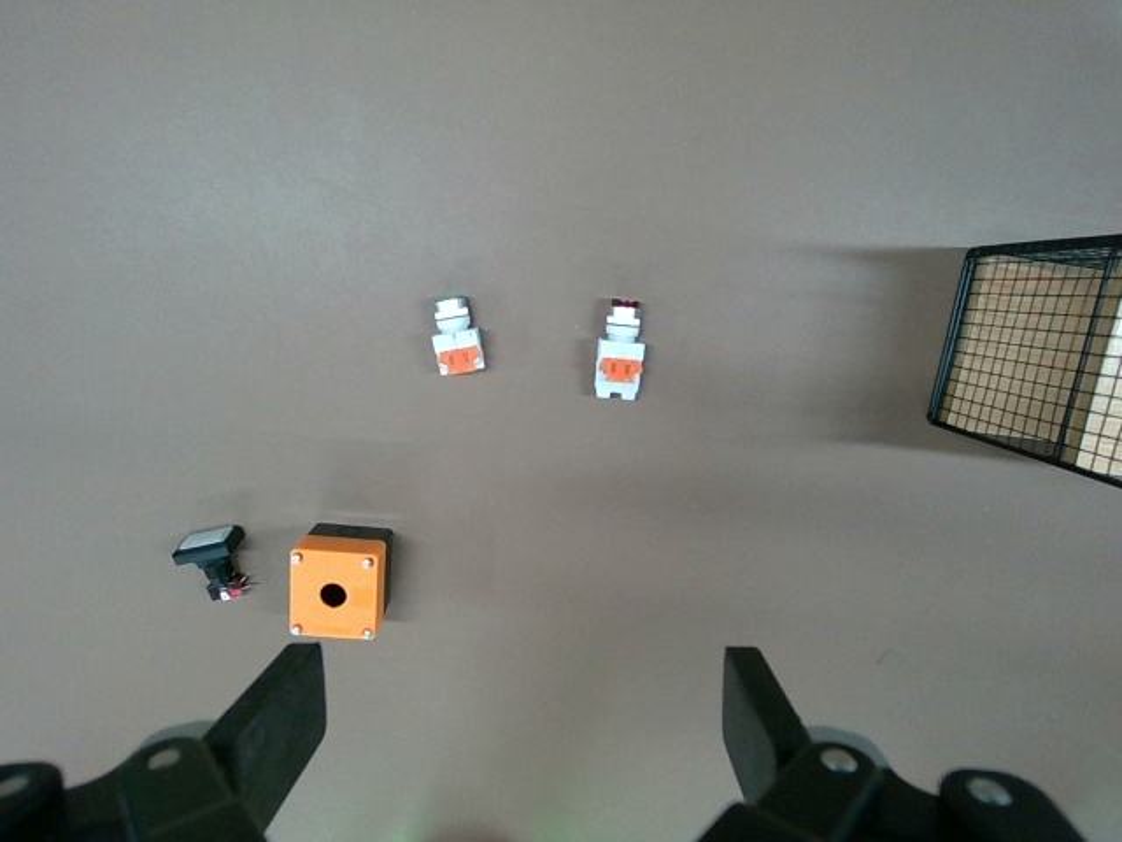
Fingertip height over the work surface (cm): 44.4
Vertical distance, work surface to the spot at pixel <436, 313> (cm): 2.1
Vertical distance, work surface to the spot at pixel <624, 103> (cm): 0.0
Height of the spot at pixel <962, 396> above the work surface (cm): 3.0
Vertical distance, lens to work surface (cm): 59.2
